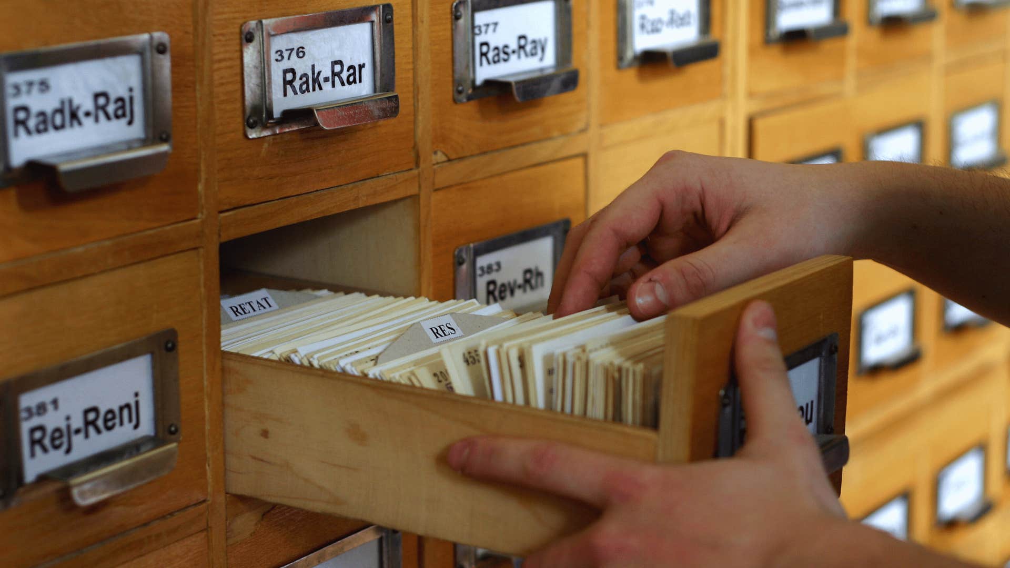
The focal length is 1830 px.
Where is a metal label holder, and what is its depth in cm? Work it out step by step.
Pixel: (825, 406)
Endpoints: (718, 434), (834, 391)
Size in pixels = √((834 - 718)² + (434 - 391)²) = 124 px
Actual size ≈ 7.2 cm
Depth = focal length · actual size / size in pixels = 1830 · 7.2 / 124 = 106.3 cm
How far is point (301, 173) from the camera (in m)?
1.153
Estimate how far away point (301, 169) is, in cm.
115.2
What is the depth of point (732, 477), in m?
0.952
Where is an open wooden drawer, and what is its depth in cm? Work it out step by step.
Pixel: (419, 424)
Endpoints: (227, 484), (844, 348)
Size in pixels = √((844 - 227)² + (484 - 348)²) = 632 px
Actual size ≈ 36.1 cm
Depth = focal length · actual size / size in pixels = 1830 · 36.1 / 632 = 104.5 cm
